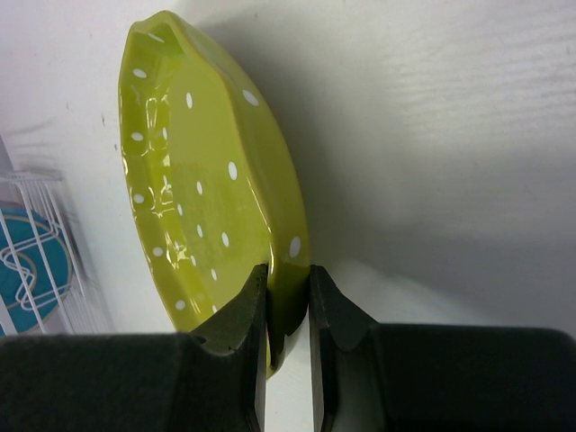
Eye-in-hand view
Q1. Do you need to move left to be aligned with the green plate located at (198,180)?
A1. yes

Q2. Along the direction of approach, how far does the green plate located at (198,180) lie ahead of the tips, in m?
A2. roughly 0.07m

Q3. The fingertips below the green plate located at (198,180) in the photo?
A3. yes

